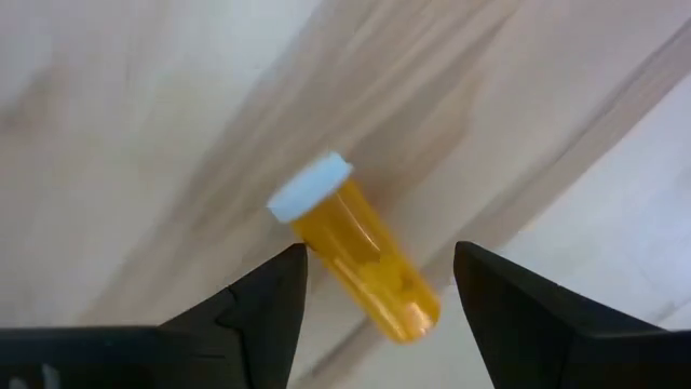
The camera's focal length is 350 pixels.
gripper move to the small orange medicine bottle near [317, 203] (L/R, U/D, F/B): Left 2.0 cm / up 1.7 cm / forward 0.4 cm.
